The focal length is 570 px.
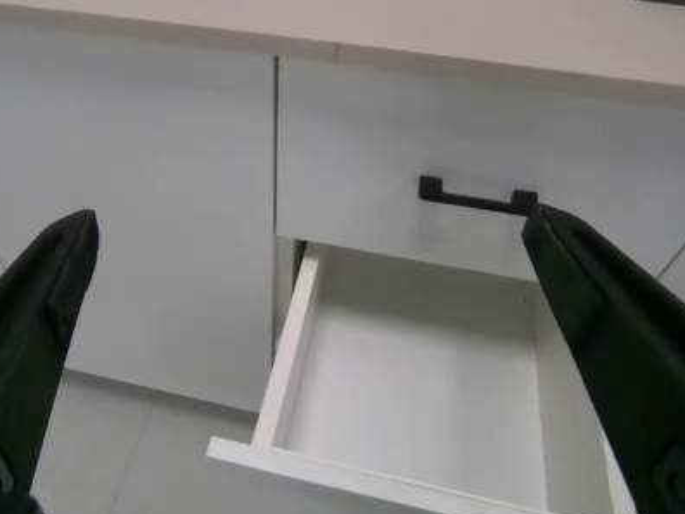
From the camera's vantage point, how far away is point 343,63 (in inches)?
17.13

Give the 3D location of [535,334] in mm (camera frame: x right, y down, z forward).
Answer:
(247, 102, 766)

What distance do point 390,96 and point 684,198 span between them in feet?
0.832

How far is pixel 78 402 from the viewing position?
0.960 m

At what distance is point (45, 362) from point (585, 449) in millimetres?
588

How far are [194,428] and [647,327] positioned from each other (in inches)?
37.75

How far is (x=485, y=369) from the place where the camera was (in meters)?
0.728

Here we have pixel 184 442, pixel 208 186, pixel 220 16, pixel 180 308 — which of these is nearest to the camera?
pixel 220 16

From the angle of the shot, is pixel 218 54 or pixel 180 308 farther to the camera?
pixel 180 308

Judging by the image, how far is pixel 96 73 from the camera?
1.555 feet

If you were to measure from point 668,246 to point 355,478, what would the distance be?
0.340 metres

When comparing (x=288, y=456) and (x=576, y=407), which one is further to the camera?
(x=576, y=407)

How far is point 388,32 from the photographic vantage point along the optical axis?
432mm

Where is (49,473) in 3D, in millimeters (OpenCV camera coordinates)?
(-490, 363, 888)

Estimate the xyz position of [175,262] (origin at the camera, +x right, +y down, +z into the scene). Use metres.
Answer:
(-0.199, 0.007, 0.653)

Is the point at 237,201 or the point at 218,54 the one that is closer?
the point at 218,54

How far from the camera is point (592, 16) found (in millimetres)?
483

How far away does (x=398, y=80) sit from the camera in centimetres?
44.2

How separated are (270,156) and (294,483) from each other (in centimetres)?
28.4

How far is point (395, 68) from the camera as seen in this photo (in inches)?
16.58

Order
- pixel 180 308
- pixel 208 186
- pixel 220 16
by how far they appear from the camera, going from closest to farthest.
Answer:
1. pixel 220 16
2. pixel 208 186
3. pixel 180 308

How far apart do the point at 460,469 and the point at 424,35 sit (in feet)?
1.511

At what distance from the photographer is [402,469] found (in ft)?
2.084
